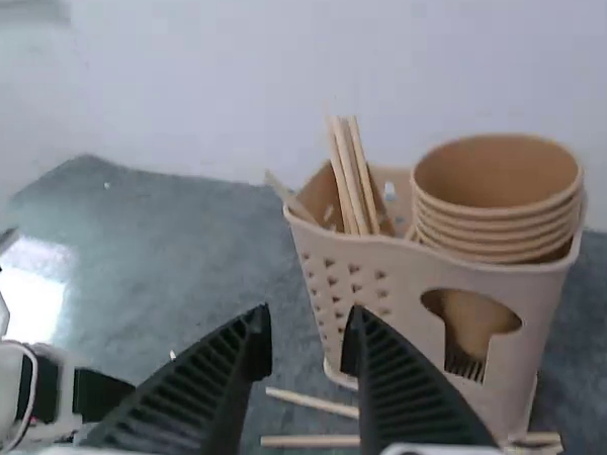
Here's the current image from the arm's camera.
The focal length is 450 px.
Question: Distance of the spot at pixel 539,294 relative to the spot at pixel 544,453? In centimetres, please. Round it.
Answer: 15 cm

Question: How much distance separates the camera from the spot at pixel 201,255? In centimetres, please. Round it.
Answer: 48 cm

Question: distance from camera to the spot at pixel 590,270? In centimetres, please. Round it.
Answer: 39 cm

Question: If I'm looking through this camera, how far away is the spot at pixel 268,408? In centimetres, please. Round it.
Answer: 34 cm

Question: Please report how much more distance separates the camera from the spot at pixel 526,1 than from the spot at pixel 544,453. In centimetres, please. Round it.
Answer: 6 cm

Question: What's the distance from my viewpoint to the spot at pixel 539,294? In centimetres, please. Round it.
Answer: 19 cm

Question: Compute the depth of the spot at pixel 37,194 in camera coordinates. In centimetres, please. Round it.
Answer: 63 cm

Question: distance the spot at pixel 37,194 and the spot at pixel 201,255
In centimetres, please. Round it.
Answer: 31 cm

